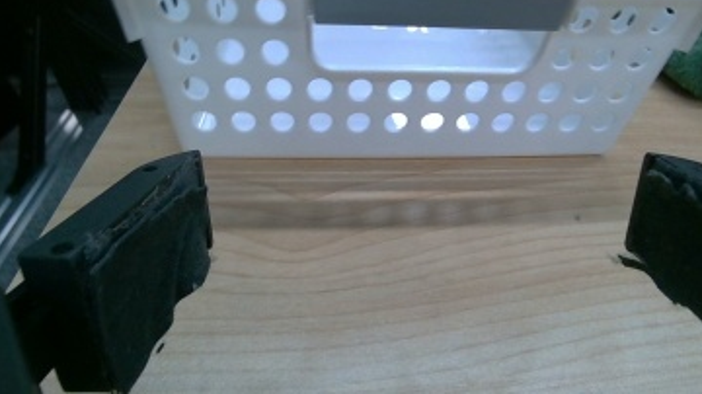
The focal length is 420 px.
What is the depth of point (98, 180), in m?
0.167
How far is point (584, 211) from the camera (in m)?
0.171
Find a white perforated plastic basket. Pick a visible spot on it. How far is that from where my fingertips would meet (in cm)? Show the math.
Where the fingertips would meet: at (412, 167), depth ≈ 11.2 cm
White perforated plastic basket: at (420, 110), depth ≈ 16.8 cm
Ahead = object depth − fingertip depth = 16.8 − 11.2 = 5.6 cm
Right of the fingertips ≈ 0.8 cm
Down from the fingertips ≈ -2.2 cm
Distance = √(ahead² + right² + down²) = √(5.6² + 0.8² + (-2.2)²) = 6.1 cm
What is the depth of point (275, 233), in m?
0.152
